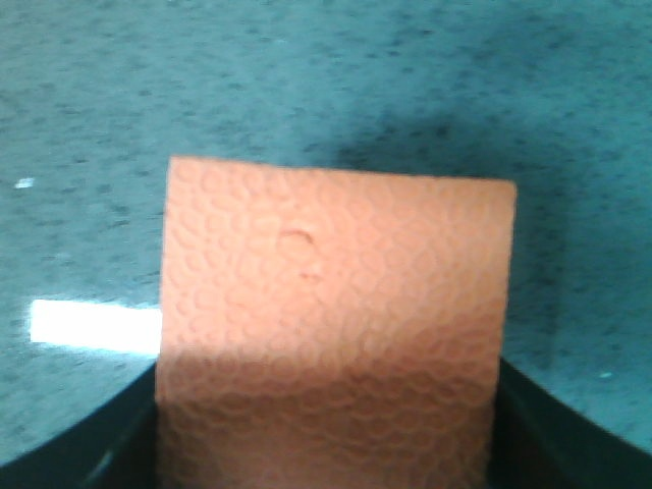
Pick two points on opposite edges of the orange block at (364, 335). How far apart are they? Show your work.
Actual span ~ 5.7 cm
Opposite edges: (163, 321), (500, 345)
Apparent span = sqrt((500 - 163)**2 + (345 - 321)**2) = 338 px
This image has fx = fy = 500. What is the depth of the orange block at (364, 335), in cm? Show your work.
Distance from the camera = focal length * actual span / apparent span = 500 * 5.7 / 338 = 8.4 cm
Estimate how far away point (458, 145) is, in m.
0.19
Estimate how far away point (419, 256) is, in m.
0.08
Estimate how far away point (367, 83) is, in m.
0.19
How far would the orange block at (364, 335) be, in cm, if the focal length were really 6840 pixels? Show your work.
Distance from the camera = focal length * actual span / apparent span = 6840 * 5.7 / 338 = 115.3 cm
